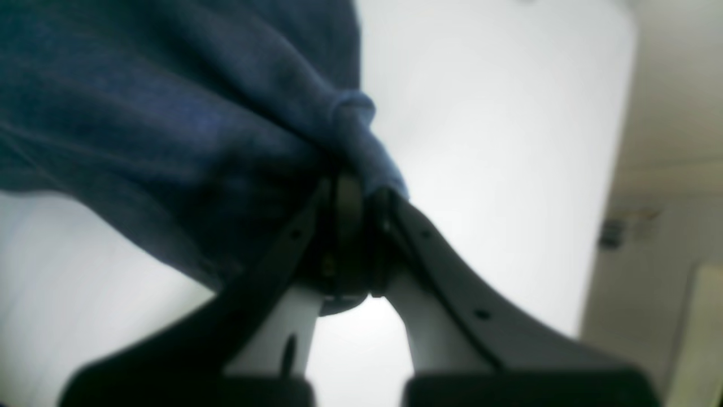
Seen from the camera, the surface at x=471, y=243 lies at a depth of 34.0 centimeters.
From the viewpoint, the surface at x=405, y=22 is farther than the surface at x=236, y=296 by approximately 24.6 centimeters.
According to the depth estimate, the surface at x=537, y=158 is 36.9 centimeters from the camera.
